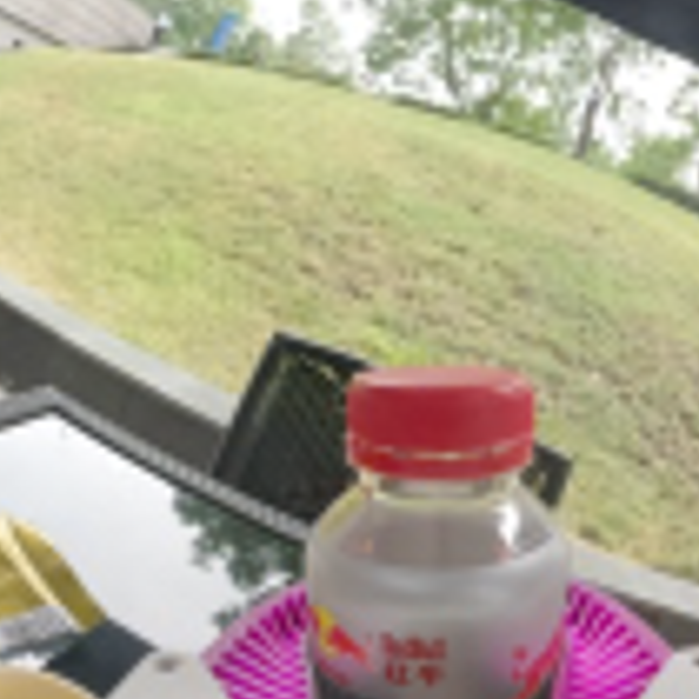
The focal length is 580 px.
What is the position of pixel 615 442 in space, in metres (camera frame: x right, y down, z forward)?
(1.393, 0.502, 2.828)

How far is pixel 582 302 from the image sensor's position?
3474 mm

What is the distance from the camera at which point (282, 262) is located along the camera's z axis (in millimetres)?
3352

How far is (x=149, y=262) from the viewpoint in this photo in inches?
124.32

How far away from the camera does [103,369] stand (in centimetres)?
194.6

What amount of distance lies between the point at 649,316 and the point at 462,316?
4.392 feet

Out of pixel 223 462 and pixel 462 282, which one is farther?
pixel 462 282

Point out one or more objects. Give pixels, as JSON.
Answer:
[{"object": "lawn", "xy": [416, 229]}, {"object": "red cap", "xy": [442, 429]}, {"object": "clear water bottle", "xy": [436, 629]}]

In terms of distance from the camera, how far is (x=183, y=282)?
309.7cm

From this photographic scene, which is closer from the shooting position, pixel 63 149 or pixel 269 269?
pixel 269 269

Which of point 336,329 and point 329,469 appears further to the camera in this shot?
point 336,329

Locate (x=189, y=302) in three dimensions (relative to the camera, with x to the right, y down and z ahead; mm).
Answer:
(-853, -243, 3012)

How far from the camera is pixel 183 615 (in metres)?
0.38

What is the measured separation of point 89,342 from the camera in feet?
6.62

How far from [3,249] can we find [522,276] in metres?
3.22

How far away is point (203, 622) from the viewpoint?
385 millimetres

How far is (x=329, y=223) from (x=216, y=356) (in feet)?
4.25

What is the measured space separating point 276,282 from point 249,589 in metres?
2.85
